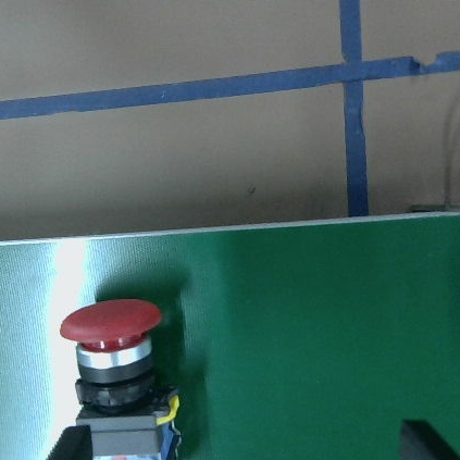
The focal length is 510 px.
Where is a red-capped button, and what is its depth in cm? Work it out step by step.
Pixel: (112, 325)
Edge pixels: (62, 335), (161, 315)
Size in the image = √((161 - 62)² + (335 - 315)²) = 101 px
Actual size ≈ 3.9 cm
Distance = focal length · actual size / size in the image = 510 · 3.9 / 101 = 19.7 cm
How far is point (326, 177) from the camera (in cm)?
26.8
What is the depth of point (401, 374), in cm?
20.4
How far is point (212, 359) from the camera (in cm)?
21.3
